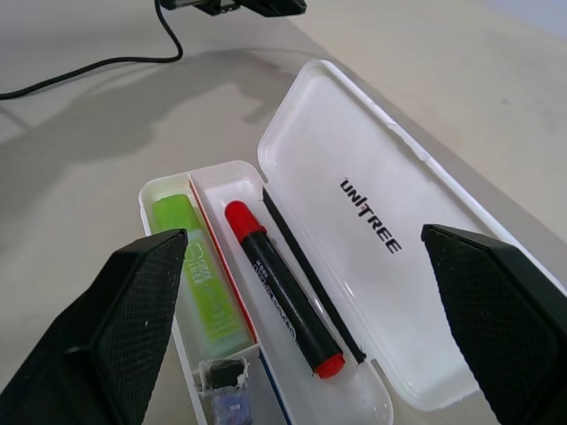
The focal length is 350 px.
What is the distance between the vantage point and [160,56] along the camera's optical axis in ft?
1.241

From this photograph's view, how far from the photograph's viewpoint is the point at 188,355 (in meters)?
0.189

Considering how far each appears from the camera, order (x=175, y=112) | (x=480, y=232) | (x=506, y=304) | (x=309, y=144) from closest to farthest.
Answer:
(x=506, y=304)
(x=480, y=232)
(x=309, y=144)
(x=175, y=112)

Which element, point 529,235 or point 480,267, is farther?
point 529,235

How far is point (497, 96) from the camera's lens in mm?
416

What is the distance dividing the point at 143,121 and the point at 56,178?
0.088m

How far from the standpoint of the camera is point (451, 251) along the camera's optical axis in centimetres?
8.8

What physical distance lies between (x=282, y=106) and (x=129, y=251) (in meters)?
0.193

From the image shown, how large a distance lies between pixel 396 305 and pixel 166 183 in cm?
17.2

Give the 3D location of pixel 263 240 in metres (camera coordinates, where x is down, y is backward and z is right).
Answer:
(0.018, -0.224, -0.010)

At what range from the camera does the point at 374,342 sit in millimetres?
190

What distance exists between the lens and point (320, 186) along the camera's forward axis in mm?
224

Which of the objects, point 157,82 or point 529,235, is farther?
point 157,82

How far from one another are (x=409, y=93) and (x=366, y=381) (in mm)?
328

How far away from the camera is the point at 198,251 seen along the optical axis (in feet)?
0.705

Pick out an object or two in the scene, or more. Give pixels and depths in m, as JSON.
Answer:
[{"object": "lime-green highlighter", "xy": [198, 275], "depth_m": 0.204}, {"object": "red marker", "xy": [281, 290], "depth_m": 0.202}]

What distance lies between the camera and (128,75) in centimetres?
34.9

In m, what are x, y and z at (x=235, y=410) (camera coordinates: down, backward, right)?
(0.088, -0.155, -0.019)
